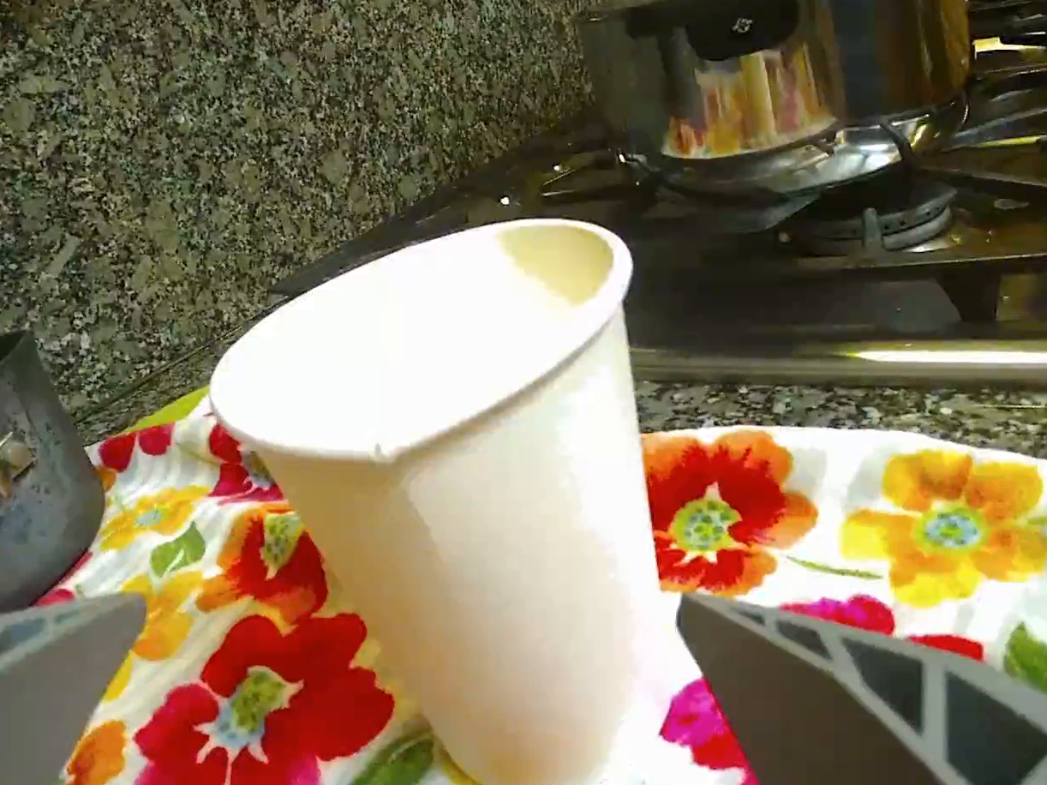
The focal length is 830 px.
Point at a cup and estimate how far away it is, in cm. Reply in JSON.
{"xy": [511, 574], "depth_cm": 14.3}
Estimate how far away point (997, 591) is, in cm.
18.0
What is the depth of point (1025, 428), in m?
0.231
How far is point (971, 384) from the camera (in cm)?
26.1
